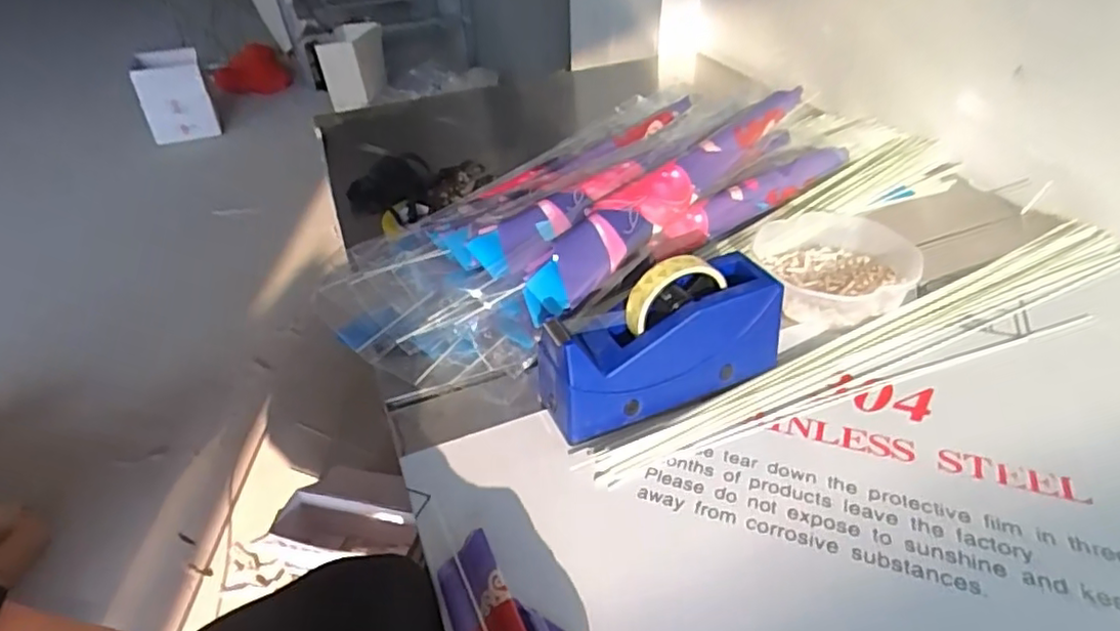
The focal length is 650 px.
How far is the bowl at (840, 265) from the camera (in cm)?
66.8
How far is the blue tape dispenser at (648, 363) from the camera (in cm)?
53.9
